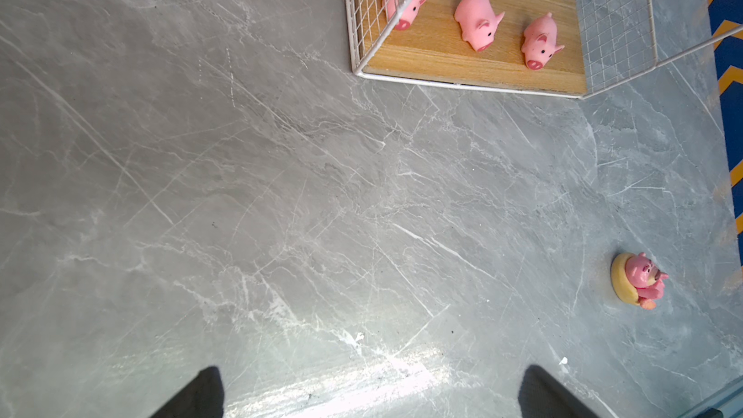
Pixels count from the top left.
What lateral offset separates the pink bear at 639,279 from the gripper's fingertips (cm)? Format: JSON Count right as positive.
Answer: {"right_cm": 31.5}
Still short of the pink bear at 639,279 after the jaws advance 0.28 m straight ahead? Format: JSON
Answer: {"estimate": false}
